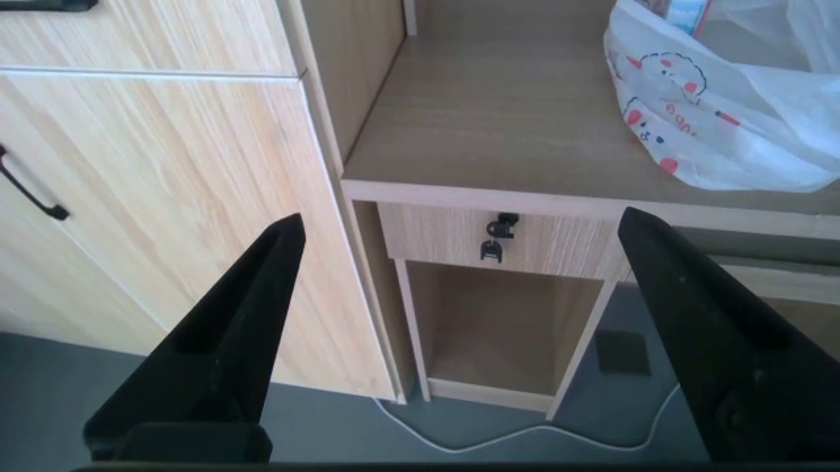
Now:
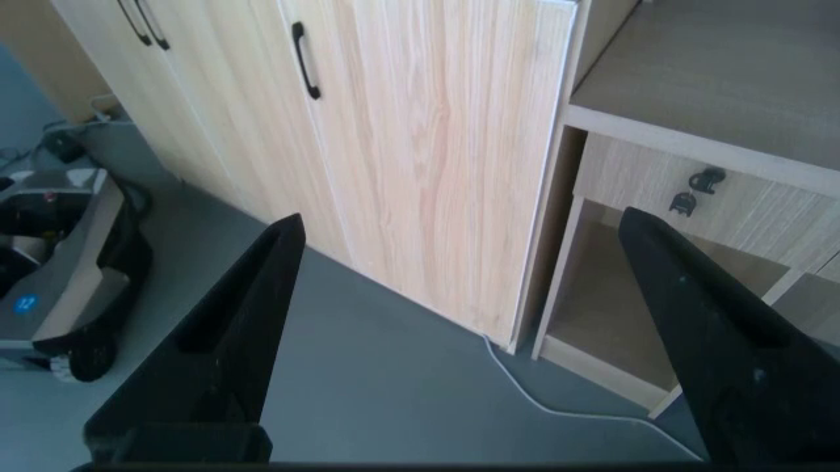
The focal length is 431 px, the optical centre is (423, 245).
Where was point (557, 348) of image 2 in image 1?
[443, 386]
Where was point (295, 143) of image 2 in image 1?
[69, 264]
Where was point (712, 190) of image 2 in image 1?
[510, 234]
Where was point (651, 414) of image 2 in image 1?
[548, 417]
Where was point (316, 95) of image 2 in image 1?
[63, 214]
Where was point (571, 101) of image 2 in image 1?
[344, 175]
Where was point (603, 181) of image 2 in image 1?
[412, 242]
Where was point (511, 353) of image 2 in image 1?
[403, 403]
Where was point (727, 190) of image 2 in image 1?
[526, 229]
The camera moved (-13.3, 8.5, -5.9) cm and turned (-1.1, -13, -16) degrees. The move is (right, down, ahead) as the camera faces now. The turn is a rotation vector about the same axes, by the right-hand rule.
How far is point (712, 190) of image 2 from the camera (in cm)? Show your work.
Same point in image 1: (510, 234)
Lens distortion: small
With the camera's turn undone = (510, 234) rotated by (1.1, 13, 16) degrees = (618, 265)
Shift in x = 618 - 712 = -94 px
Pixels from centre = 618 - 423 = 195 px
Depth = (focal length * move right - pixels from centre * move ahead) / shift = (431 * (-13.3) - 195 * (-5.9)) / (-94) = (-5732.3 - (-1150.5)) / (-94) = -4581.8 / (-94) = 48.7 cm
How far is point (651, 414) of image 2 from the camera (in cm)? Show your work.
Same point in image 1: (548, 417)
Lens distortion: small
With the camera's turn undone = (548, 417) rotated by (1.1, 13, 16) degrees = (603, 465)
Shift in y = 465 - 414 = 51 px
Pixels from centre = 465 - 245 = 220 px
Depth = (focal length * move down - pixels from centre * move ahead) / shift = (431 * 8.5 - 220 * (-5.9)) / 51 = (3663.5 - (-1298)) / 51 = 4961.5 / 51 = 97.3 cm
